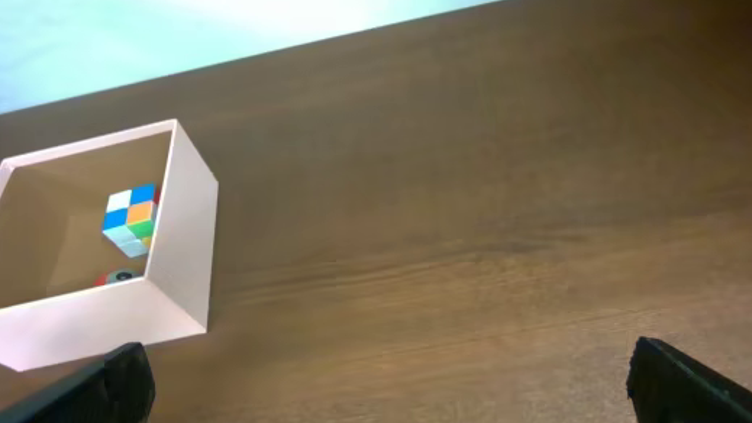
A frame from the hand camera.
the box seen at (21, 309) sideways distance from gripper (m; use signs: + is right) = -0.275
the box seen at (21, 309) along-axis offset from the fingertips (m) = 0.215
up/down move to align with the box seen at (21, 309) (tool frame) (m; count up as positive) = -0.155
